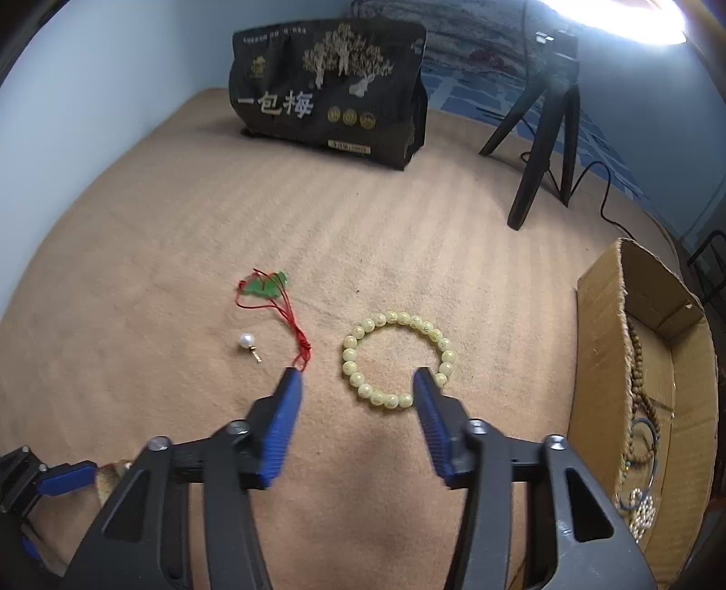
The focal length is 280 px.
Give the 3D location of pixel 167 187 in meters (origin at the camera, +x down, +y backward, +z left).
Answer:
(-0.131, -0.246, 0.217)

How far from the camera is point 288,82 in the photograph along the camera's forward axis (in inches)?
8.84

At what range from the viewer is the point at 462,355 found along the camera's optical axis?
0.512 ft

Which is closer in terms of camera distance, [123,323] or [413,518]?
[413,518]

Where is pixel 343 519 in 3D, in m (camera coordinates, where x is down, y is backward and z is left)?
(0.109, -0.109, 0.007)

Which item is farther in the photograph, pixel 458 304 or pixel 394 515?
pixel 458 304

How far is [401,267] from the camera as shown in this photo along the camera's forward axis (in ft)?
0.618

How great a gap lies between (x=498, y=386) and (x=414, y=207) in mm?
155

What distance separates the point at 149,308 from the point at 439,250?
0.222 meters

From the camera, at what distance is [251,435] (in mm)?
75

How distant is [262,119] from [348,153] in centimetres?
11.9

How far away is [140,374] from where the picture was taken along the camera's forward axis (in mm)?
142

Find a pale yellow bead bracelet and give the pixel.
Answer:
(397, 359)

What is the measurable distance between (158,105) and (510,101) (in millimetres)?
807

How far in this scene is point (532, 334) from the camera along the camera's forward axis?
0.163m

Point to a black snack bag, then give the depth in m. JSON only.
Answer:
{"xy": [331, 91], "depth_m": 0.216}

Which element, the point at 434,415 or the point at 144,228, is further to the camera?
the point at 144,228

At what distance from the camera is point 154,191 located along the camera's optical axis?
0.243m

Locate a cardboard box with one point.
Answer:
(604, 318)

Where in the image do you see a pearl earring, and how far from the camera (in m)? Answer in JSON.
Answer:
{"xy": [245, 341], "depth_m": 0.152}

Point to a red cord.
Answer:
(304, 349)

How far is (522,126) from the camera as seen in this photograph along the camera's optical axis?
1.299ft
